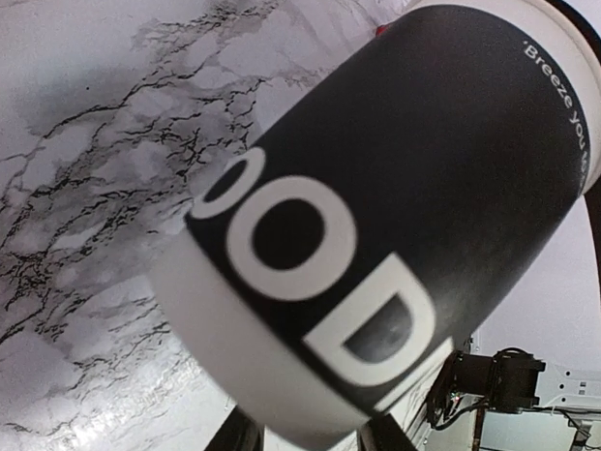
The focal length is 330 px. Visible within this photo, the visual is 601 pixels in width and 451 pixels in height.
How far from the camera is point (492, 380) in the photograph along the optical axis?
1.233ft

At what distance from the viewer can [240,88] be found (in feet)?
0.541

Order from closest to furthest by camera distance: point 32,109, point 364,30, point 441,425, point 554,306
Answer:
point 32,109
point 364,30
point 441,425
point 554,306

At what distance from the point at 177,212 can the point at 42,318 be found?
0.073 metres

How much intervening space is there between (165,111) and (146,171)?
0.029 meters

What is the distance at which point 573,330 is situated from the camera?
475 mm

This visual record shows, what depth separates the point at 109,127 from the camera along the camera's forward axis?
113 mm

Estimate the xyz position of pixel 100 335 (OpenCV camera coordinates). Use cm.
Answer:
(-7.9, 4.2, 10.7)

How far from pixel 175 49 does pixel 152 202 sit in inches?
2.97

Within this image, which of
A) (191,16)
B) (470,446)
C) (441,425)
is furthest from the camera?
(470,446)

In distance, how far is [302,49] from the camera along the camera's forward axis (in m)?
0.205

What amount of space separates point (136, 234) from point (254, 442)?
0.296 feet

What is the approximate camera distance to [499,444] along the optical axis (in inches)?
85.81

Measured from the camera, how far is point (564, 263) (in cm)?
46.0

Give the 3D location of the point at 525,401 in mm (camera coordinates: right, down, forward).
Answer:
(295, 229, 314)

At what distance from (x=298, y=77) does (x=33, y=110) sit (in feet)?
0.517

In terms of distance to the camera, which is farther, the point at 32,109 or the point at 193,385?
the point at 193,385

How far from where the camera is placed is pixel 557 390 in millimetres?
289

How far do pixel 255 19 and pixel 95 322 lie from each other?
18.4 centimetres

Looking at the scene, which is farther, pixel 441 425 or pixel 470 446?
pixel 470 446

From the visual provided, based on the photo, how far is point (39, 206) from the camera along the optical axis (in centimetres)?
9.2

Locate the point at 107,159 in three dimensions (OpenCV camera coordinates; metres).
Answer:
(-0.077, -0.027, 0.113)
